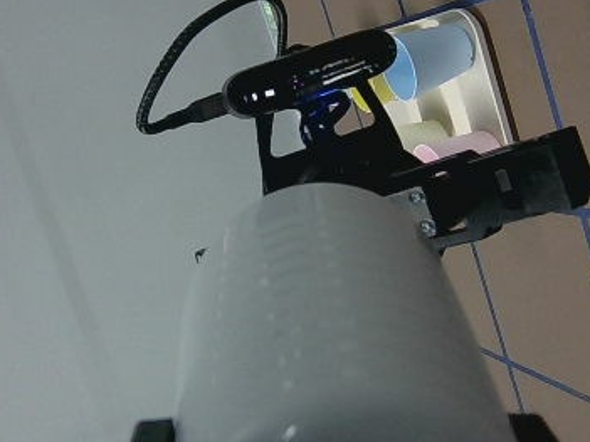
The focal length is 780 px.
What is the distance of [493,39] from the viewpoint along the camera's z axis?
0.828 metres

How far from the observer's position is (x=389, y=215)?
17.7cm

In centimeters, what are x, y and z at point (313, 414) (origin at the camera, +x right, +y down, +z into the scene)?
(0.3, 2.9, 12.1)

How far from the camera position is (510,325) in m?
1.038

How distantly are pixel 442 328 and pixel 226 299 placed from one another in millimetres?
44

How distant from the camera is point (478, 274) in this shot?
42.06 inches

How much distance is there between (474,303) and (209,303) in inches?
38.98

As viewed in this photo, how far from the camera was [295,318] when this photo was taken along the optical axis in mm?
141

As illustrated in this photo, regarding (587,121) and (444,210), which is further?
(587,121)

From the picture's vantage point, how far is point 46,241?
166.2cm

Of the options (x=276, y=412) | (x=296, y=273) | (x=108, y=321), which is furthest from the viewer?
(x=108, y=321)

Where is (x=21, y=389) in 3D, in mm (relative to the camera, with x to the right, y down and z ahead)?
(-587, 359, 1688)

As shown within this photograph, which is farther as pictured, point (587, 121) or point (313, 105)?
point (587, 121)

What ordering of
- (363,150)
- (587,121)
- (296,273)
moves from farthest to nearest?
(587,121) → (363,150) → (296,273)

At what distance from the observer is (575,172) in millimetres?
280

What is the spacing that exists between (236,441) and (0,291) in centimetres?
164.4

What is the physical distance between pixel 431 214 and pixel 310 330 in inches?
7.07

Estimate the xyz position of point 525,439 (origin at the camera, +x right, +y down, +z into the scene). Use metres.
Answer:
(0.041, 0.039, 0.142)

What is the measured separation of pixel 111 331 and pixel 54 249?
0.223 m

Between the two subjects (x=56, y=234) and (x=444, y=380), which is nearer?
(x=444, y=380)

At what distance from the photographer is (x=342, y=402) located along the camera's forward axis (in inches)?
4.79

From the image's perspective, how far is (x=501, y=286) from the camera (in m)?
1.024

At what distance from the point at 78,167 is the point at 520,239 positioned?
1.041 meters
